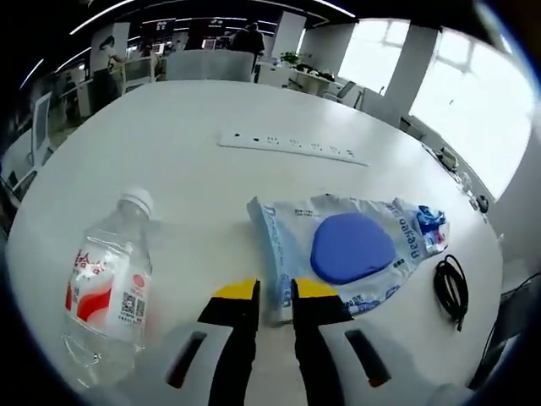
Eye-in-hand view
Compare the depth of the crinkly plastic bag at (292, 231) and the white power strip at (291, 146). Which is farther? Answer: white power strip
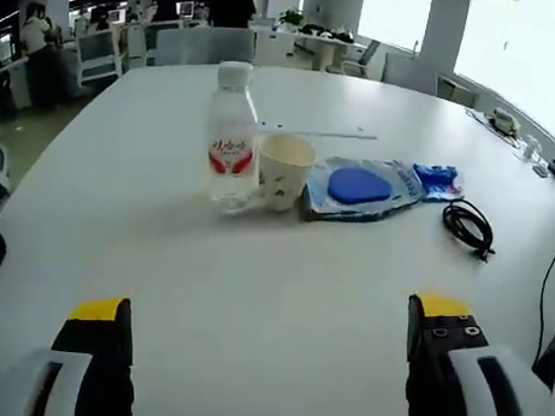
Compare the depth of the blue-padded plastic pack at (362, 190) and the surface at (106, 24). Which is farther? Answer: surface at (106, 24)
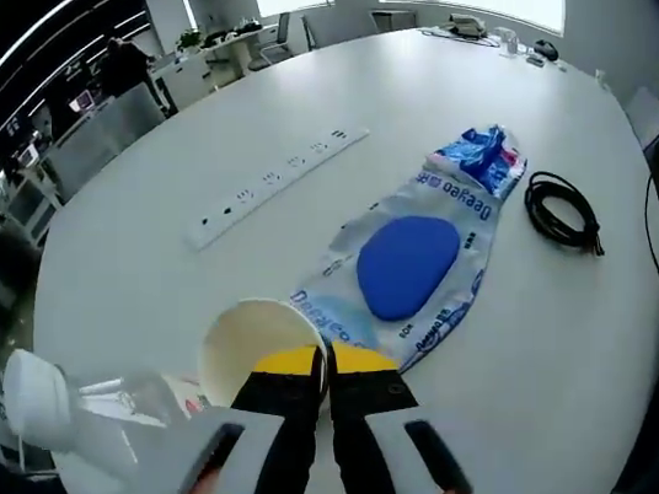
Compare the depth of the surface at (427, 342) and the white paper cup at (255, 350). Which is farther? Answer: surface at (427, 342)
